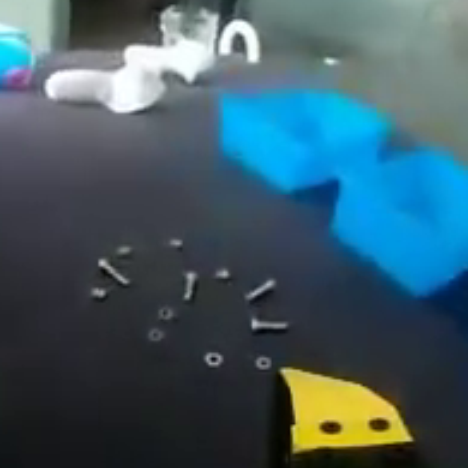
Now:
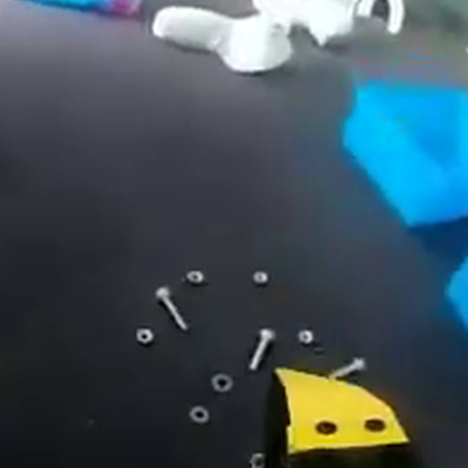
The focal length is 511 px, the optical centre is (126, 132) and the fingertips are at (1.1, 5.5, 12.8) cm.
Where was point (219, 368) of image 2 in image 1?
[161, 303]
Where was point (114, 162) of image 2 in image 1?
[42, 189]
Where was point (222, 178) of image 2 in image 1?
[129, 187]
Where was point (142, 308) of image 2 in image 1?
[90, 277]
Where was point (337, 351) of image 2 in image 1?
[249, 280]
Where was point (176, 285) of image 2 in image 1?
[112, 256]
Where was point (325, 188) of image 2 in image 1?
[213, 181]
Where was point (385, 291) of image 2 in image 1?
[279, 238]
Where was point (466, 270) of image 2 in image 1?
[342, 205]
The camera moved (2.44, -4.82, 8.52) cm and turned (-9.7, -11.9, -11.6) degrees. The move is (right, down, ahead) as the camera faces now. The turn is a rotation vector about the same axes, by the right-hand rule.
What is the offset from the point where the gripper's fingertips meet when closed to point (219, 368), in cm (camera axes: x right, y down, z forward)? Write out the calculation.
Same point in image 1: (161, 303)
Lens distortion: too large to triangulate
Estimated depth ≈ 22.4 cm
Right of the camera ≈ 4.5 cm
Down from the camera ≈ 11.3 cm
Offset = (right, down, depth) - fingertips = (4.5, 11.3, 22.4) - (1.1, 5.5, 12.8) = (3.4, 5.8, 9.6) cm
Between the fingers? no
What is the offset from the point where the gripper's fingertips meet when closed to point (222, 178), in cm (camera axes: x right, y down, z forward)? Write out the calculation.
Same point in image 1: (129, 187)
Lens distortion: small
Corrected for the turn = (129, 187) rotated by (9.7, 11.9, 11.6) degrees = (234, 111)
Parallax in y = 111 - 178 = -67 px
Pixels from centre = 111 - 132 = -21 px
Depth = (focal length * move down - pixels from centre * move ahead) / parallax = (511 * (-4.82) - (-21) * 8.52) / (-67) = (-2463.02 - (-178.92)) / (-67) = -2284.1 / (-67) = 34.1 cm
Right of the camera = (x - centre x) * depth / focal length = (222 - 126) * 34.1 / 511 = 6.4 cm
Down from the camera = (y - centre y) * depth / focal length = (178 - 132) * 34.1 / 511 = 3.1 cm
Offset = (right, down, depth) - fingertips = (6.4, 3.1, 34.1) - (1.1, 5.5, 12.8) = (5.3, -2.4, 21.3) cm
Between the fingers? no
